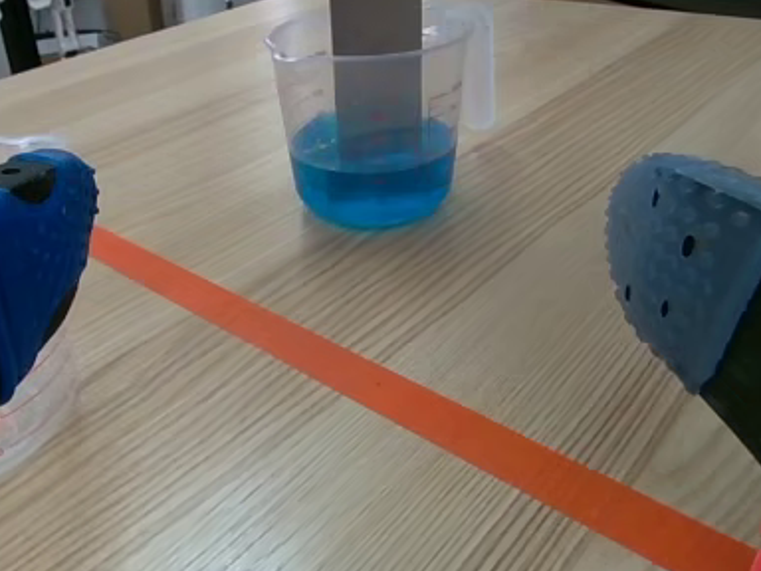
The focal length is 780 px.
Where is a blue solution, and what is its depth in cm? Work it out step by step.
Position in the image: (379, 183)
Endpoints: (294, 168), (451, 177)
Size in the image = sqrt((451 - 294)^2 + (177 - 168)^2) = 157 px
Physical size ≈ 7.2 cm
Depth = focal length * physical size / size in the image = 780 * 7.2 / 157 = 35.8 cm
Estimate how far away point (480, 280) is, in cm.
31.8
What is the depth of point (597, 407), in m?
0.247
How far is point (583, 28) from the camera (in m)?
0.644
